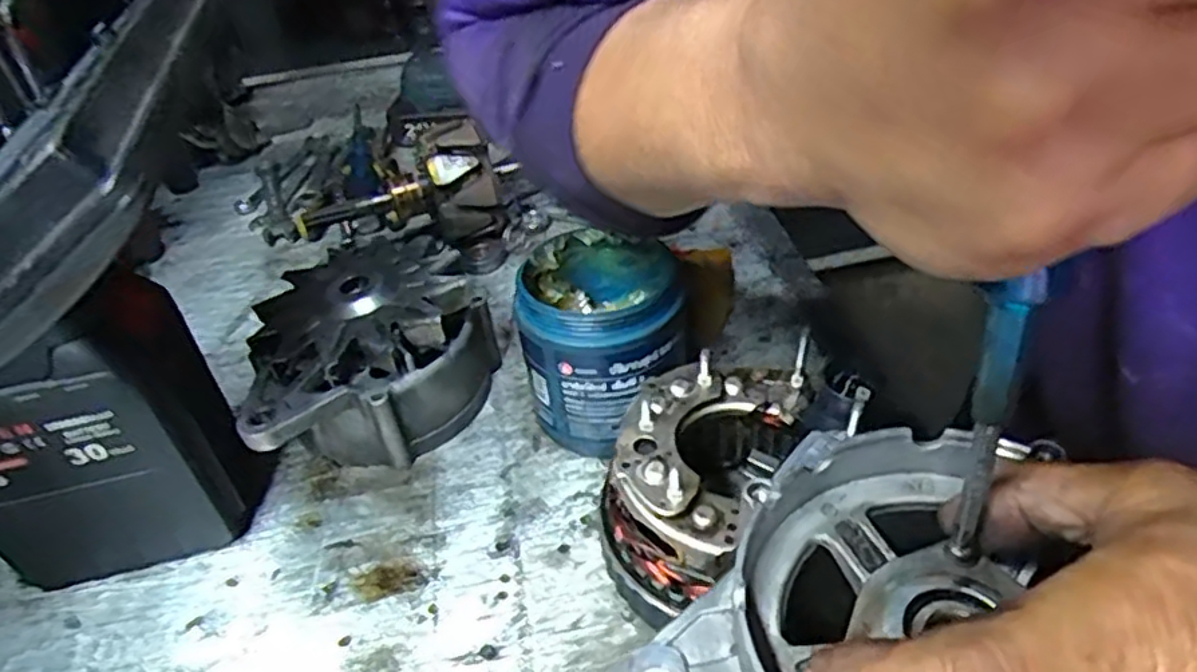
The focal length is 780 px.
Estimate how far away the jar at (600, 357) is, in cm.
44.5
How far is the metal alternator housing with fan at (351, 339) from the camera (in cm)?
47.1
